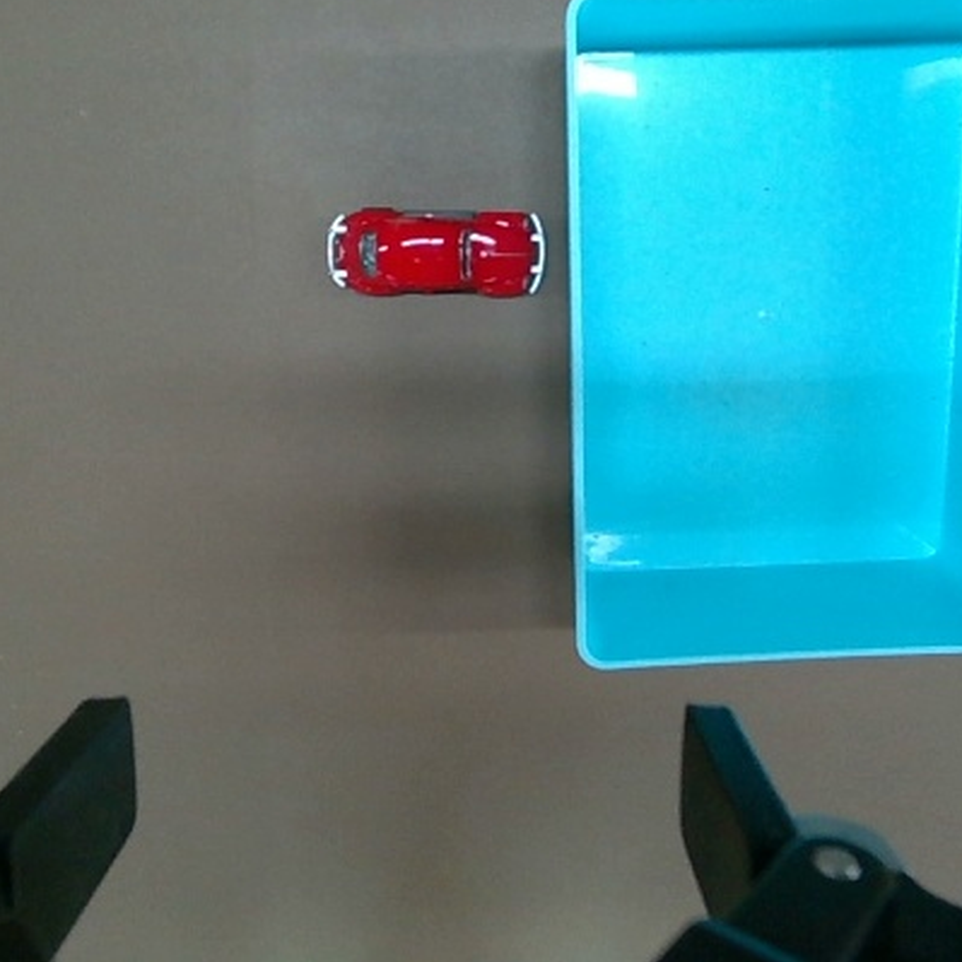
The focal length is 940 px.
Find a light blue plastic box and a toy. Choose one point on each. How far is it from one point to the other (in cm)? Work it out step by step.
Light blue plastic box: pixel (835, 179), depth ≈ 51.8 cm
Toy: pixel (384, 251), depth ≈ 47.9 cm
Gap in the image plane ≈ 25.1 cm
Depth gap = 51.8 − 47.9 = 3.9 cm
Total distance = √(gap in the image plane² + depth gap²) = √(25.1² + 3.9²) = 25.4 cm
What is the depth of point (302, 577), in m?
0.557
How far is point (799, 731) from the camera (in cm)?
57.8
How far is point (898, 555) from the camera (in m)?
0.558
